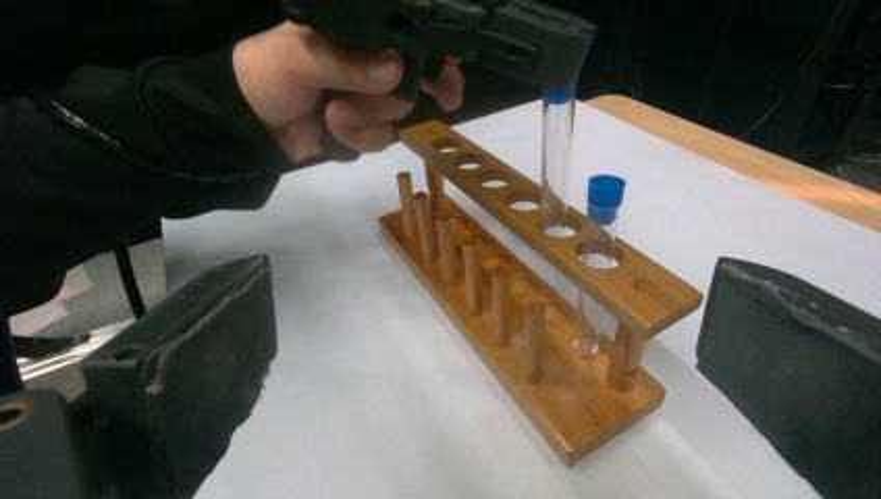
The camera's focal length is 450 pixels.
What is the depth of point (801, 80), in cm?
124.8
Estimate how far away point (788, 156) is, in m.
1.391
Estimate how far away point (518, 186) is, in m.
0.276
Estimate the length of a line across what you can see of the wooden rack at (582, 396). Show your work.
Real span ~ 24.6 cm
Edges: (430, 122), (654, 407)
Span in the image = sqrt((654 - 430)**2 + (407 - 122)**2) = 362 px
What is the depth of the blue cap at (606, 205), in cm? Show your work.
Real span ~ 2.2 cm
Edges: (606, 175), (606, 223)
Span in the image = 223 - 175 = 48 px
Distance = focal length * real span / span in the image = 450 * 2.2 / 48 = 20.6 cm
